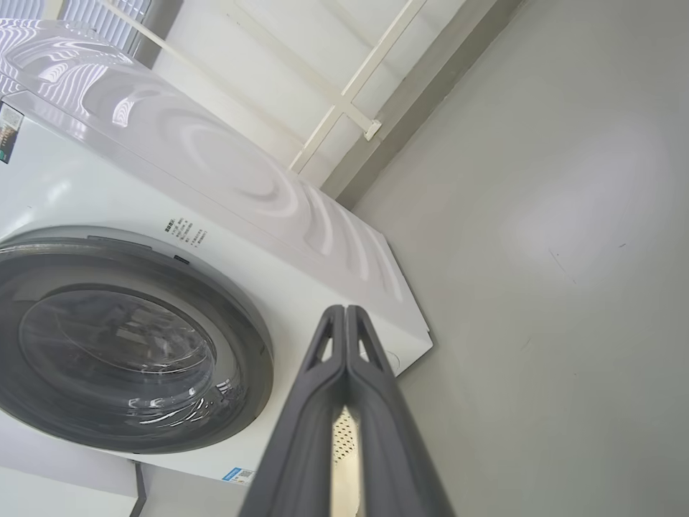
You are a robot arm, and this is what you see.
Prompt: Looking at this photo, is the spot at pixel (x=516, y=159) or the spot at pixel (x=202, y=148) farther from where the picture was taken?
Response: spot at pixel (x=516, y=159)

Prompt: Check whether the distance from the camera to the spot at pixel (x=184, y=334) is below 100cm.
Response: yes

Prompt: Work out how far the spot at pixel (x=126, y=158) is from the camera's viewpoint. I need it in cm.
Response: 39.6

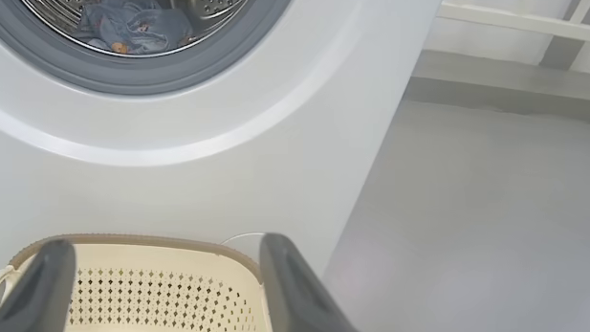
Prompt: Looking at this photo, is the spot at pixel (x=552, y=89) or the spot at pixel (x=100, y=37) farther from where the picture was taken?
Response: spot at pixel (x=552, y=89)

Prompt: Check whether the distance from the camera to the spot at pixel (x=190, y=157) is below 30cm.
Response: no

Prompt: Work out how far the spot at pixel (x=355, y=22) is from the camera's viewpoint. I need it in cm.
Response: 44.0

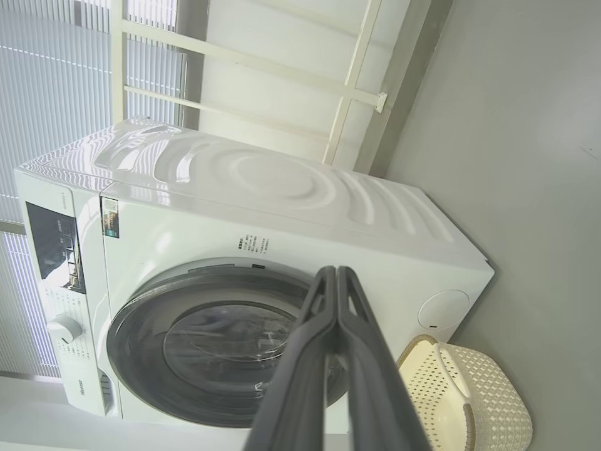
Prompt: Looking at this photo, is the spot at pixel (x=27, y=393) or the spot at pixel (x=487, y=238) farther from where the picture was taken?
Response: spot at pixel (x=27, y=393)

Prompt: Check whether the distance from the camera to the spot at pixel (x=462, y=337) is below 45cm.
Response: no

Prompt: Work out how far the spot at pixel (x=469, y=379) is from the camera's viewpoint. I need it in cm.
Response: 42.6

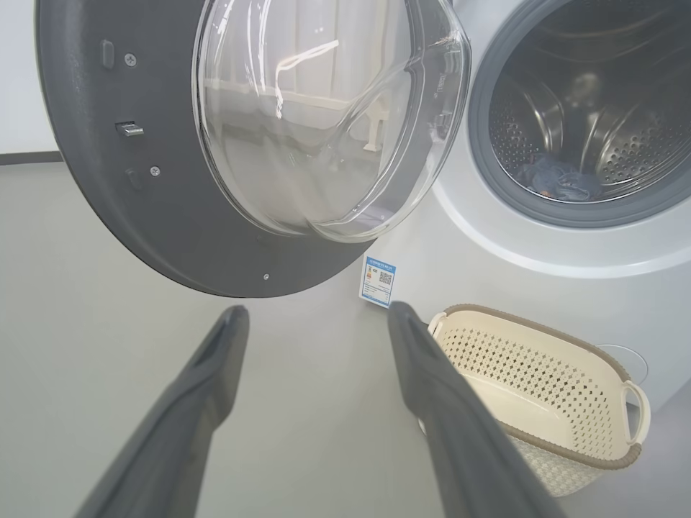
Prompt: Looking at this photo, is the spot at pixel (x=651, y=323) or the spot at pixel (x=170, y=209) farther from where the picture was taken?
Response: spot at pixel (x=651, y=323)

Prompt: Check whether the distance from the camera to the spot at pixel (x=55, y=414) is below 40cm.
Response: no

Prompt: Work out how far the spot at pixel (x=665, y=483) is from the camera's viewpoint. I need it in cm.
Response: 50.4

